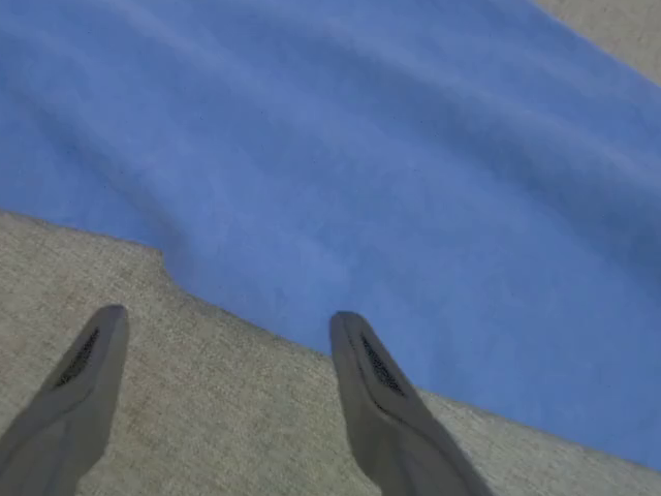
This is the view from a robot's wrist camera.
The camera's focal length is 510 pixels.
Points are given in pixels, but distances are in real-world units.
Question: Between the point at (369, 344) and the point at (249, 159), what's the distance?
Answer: about 6.2 cm

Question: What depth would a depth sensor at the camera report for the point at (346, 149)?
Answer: about 14.2 cm

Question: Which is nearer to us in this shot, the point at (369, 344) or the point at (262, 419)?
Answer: the point at (369, 344)

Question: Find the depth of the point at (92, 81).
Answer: about 12.3 cm

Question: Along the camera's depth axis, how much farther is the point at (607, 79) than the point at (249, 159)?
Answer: about 4.2 cm

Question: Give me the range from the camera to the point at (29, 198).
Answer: about 11.5 cm

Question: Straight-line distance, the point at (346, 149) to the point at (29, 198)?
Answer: about 8.4 cm

